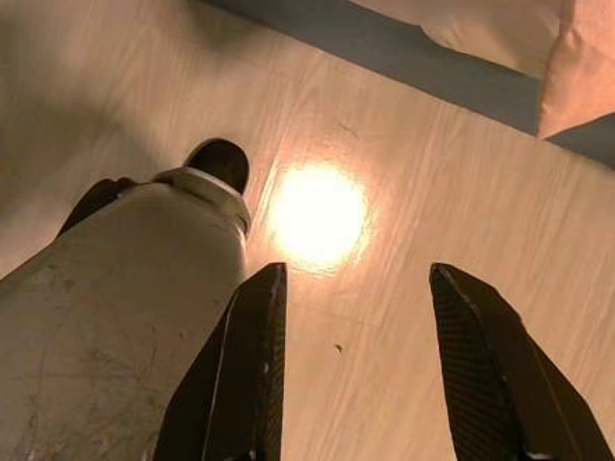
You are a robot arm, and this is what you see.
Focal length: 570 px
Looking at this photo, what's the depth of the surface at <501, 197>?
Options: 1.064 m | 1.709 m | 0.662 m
0.662 m
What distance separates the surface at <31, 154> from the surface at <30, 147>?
0.007 m
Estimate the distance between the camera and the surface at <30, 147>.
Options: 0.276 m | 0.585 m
0.585 m
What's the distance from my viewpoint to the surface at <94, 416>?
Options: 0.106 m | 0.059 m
0.106 m
